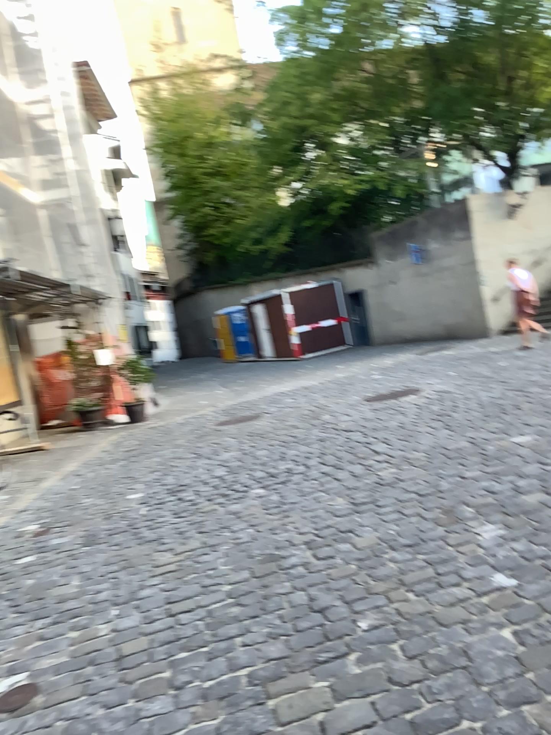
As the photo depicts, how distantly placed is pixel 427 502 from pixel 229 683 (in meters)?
1.76

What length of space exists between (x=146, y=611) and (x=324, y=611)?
3.11 feet

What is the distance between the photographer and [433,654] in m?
2.15

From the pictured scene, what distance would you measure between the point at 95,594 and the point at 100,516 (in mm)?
1526

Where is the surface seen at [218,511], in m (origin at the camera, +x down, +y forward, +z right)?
(1.08, 4.33, -0.40)

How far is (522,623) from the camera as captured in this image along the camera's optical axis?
221cm

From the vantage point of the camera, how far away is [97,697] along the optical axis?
2387mm

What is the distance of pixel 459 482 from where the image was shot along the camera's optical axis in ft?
12.6

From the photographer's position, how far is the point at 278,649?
2.41 metres

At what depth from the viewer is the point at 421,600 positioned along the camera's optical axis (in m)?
2.52

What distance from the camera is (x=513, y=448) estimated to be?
13.9 feet

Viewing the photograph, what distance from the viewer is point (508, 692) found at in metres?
1.88

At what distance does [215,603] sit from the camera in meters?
2.94

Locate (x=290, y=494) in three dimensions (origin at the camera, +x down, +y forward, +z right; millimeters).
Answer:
(966, 4383, 113)

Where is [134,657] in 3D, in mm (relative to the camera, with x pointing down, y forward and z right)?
(1274, 2607, -596)
